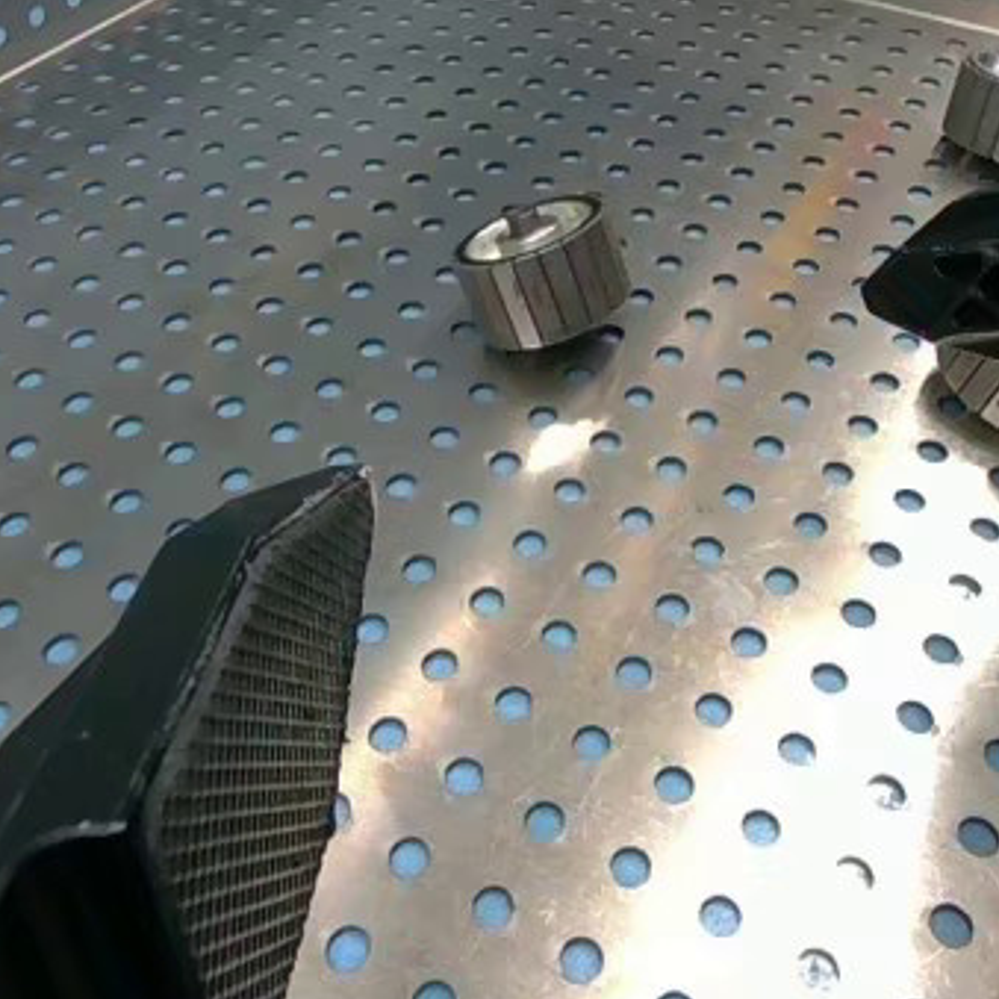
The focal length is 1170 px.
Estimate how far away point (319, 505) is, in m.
0.094
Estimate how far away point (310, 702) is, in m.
0.087
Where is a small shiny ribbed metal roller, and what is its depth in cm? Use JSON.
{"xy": [537, 272], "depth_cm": 24.2}
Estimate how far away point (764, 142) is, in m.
0.331
